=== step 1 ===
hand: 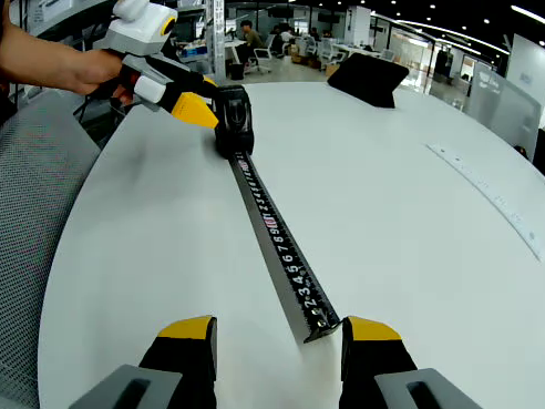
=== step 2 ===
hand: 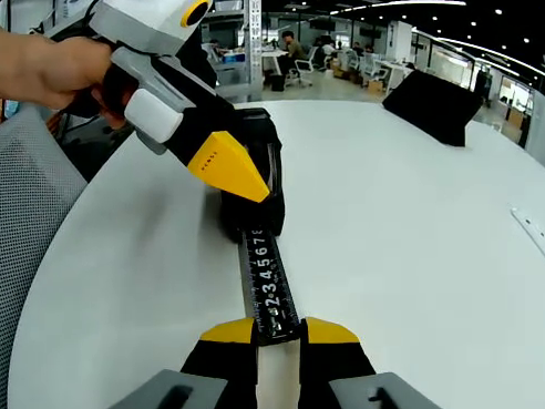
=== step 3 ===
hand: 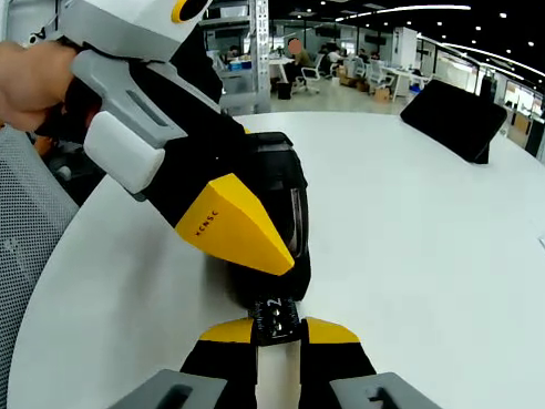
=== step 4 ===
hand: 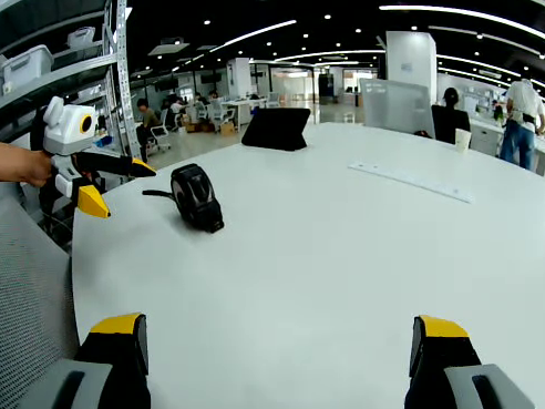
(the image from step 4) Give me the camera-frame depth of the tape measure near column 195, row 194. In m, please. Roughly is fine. 0.33
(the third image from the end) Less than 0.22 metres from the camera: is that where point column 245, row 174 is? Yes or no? Yes
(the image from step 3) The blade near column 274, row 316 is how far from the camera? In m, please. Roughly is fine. 0.11
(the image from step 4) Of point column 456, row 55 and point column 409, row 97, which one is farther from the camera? point column 456, row 55
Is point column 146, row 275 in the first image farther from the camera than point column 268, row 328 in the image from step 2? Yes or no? Yes
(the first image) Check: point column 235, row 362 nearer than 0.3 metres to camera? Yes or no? Yes
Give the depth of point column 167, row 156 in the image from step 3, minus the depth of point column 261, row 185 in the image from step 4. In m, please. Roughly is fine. -0.40
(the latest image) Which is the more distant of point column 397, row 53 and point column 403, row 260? point column 397, row 53
